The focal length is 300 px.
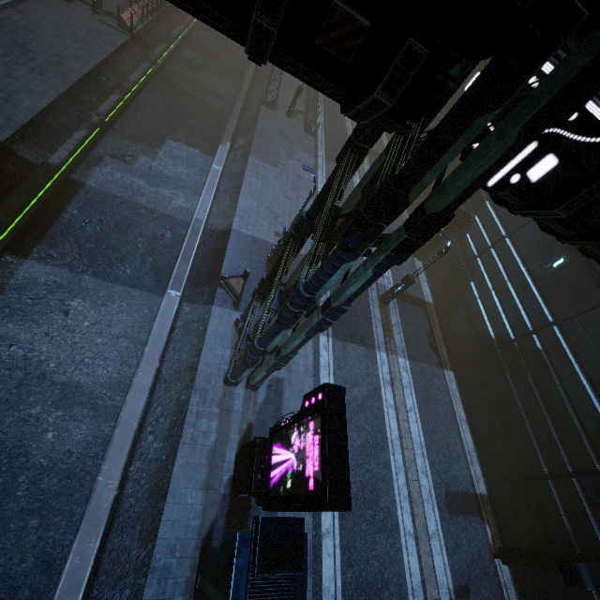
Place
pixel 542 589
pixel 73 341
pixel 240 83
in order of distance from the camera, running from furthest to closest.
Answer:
pixel 240 83 → pixel 542 589 → pixel 73 341

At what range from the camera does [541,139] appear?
417cm

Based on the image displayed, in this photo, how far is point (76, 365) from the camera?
1071 cm

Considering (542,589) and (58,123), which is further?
(58,123)

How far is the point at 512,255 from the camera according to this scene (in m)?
16.9

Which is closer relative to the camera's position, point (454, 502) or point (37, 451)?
point (37, 451)

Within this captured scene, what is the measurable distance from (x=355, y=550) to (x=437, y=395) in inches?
353

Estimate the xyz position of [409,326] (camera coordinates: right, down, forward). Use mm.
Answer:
(6792, 1662, 18656)

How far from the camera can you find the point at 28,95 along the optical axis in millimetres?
14688

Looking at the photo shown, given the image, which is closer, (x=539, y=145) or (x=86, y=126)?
(x=539, y=145)

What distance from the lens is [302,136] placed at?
25.7 meters

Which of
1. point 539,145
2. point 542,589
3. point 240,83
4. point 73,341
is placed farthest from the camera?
point 240,83

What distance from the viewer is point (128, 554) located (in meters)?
8.61

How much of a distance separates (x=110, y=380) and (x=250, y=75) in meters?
29.7

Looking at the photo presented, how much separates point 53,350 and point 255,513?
899 centimetres

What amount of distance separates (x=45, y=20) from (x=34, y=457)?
24.8 meters

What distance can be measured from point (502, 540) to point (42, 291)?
72.7ft

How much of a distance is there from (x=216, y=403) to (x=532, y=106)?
11380 mm

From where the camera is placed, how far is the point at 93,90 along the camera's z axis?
1788 cm

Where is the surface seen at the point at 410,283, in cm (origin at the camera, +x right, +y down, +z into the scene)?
(626, -93, 1705)

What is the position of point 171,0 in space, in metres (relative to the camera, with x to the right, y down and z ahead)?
(-1.37, -3.18, 3.19)

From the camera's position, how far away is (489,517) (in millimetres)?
13938

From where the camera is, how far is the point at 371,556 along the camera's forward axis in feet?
35.4
